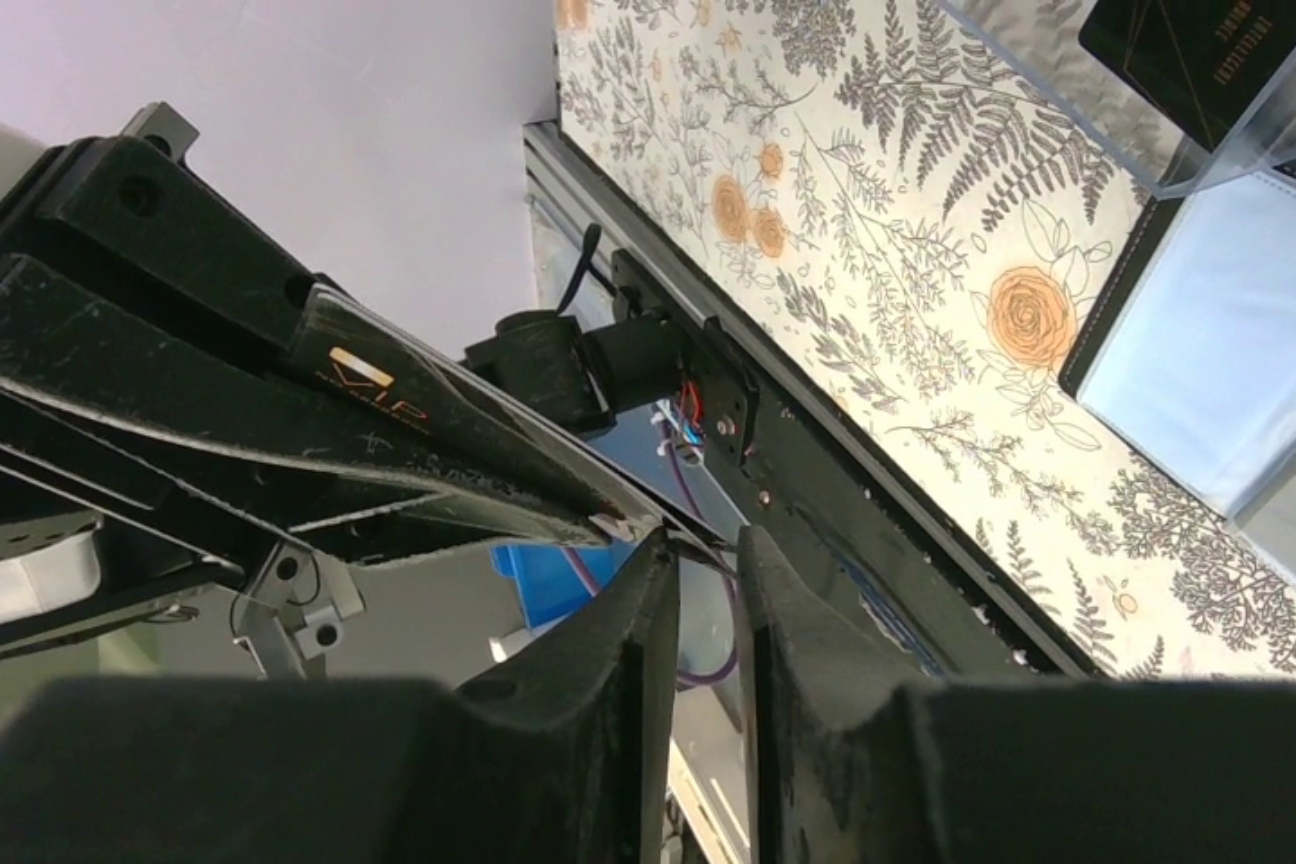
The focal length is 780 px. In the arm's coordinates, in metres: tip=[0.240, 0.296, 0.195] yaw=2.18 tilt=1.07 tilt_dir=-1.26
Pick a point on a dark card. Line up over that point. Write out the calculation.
Dark card: pixel (1197, 53)
Spot straight below the gripper: (1252, 323)
Error right in the image ≈ -0.020 m
Error up in the image ≈ 0.070 m
Image right, in the arm's axes = (cos(yaw), sin(yaw)) = (cos(2.18), sin(2.18)) = (-0.572, 0.820)
Image up, in the arm's axes = (-sin(yaw), cos(yaw)) = (-0.820, -0.572)
Move = error right × image right + error up × image up = -0.020 × (-0.572, 0.820) + 0.070 × (-0.820, -0.572) = (-0.046, -0.056) m
Goal = tip + move = (0.240, 0.296) + (-0.046, -0.056) = (0.194, 0.240) m
Distance to move = √((-0.046)² + (-0.056)²) = 0.072 m
Lined up before moving (within 0.02 m)? 0.072 ≥ 0.02, so no
